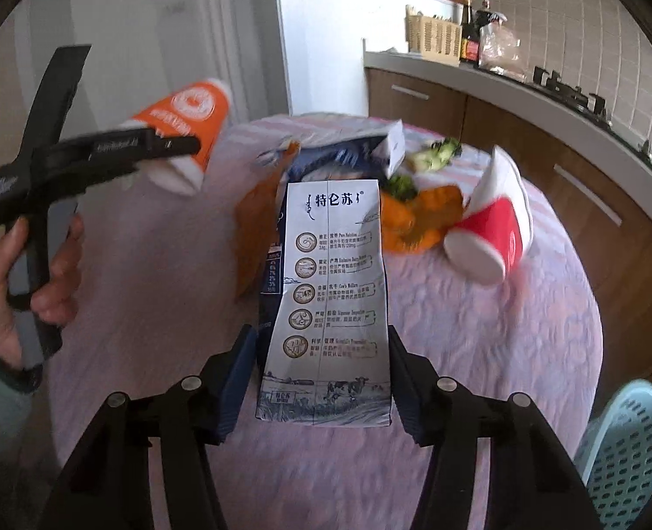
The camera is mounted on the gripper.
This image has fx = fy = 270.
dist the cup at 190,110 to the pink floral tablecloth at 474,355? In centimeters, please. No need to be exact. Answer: Just about 29 centimeters.
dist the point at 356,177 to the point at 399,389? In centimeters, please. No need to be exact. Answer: Just about 18 centimeters.
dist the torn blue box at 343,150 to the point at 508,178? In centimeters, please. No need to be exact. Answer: Just about 13 centimeters.
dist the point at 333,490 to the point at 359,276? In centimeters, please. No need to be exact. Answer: Just about 11 centimeters.
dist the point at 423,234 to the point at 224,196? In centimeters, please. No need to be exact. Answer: Just about 20 centimeters.
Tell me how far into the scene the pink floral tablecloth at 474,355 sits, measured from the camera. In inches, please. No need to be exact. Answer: That's 6 inches.
